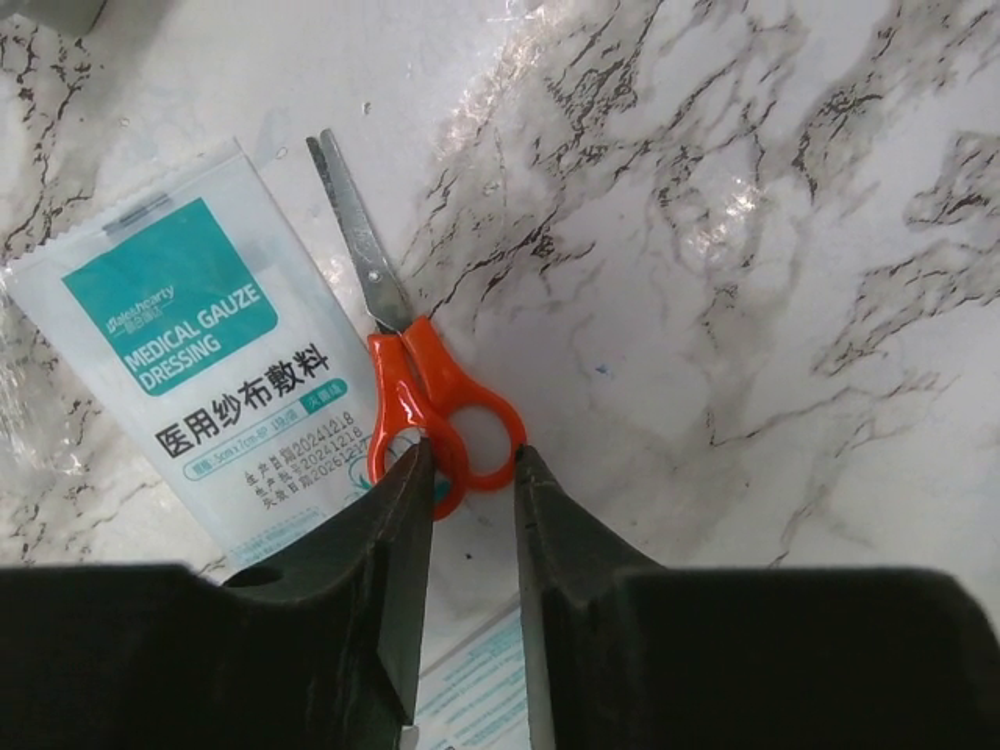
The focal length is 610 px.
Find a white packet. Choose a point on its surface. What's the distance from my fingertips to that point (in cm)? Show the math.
Where the fingertips would meet: pixel (477, 459), depth: about 14.9 cm
White packet: pixel (185, 303), depth: about 13.8 cm
Forward = object depth - fingertip depth = 13.8 - 14.9 = -1.1 cm
Right of the fingertips: about -6.6 cm
Down from the fingertips: about -3.7 cm
Total distance = sqrt(forward^2 + right^2 + down^2) = sqrt((-1.1)^2 + (-6.6)^2 + (-3.7)^2) = 7.6 cm
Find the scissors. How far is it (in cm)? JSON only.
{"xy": [422, 405], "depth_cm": 14.5}
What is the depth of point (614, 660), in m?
0.03
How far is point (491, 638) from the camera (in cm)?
16.6
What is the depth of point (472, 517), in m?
0.16
